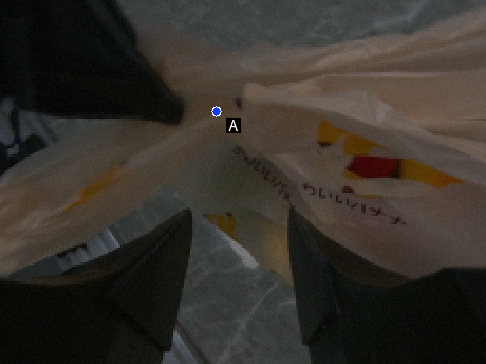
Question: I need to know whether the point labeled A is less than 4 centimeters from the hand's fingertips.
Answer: No

